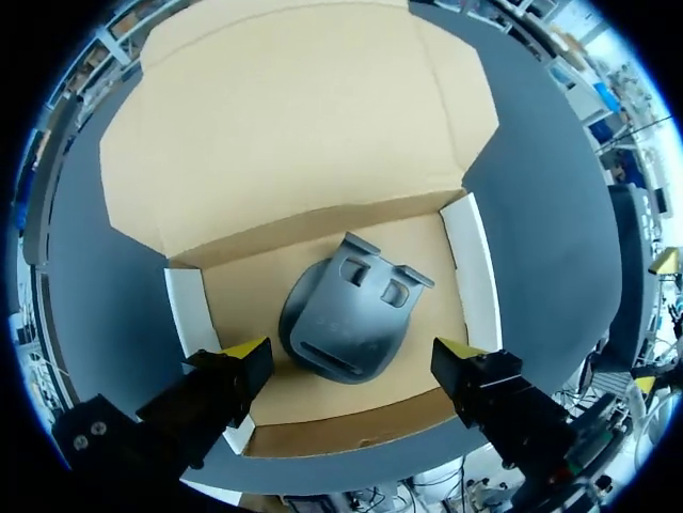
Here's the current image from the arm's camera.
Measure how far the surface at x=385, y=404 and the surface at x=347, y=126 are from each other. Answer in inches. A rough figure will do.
8
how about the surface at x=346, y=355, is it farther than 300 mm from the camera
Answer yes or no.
No.
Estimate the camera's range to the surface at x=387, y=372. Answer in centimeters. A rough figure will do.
16
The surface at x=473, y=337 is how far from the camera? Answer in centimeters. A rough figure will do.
15
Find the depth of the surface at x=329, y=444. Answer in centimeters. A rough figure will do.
12
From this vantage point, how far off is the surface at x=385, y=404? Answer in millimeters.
155
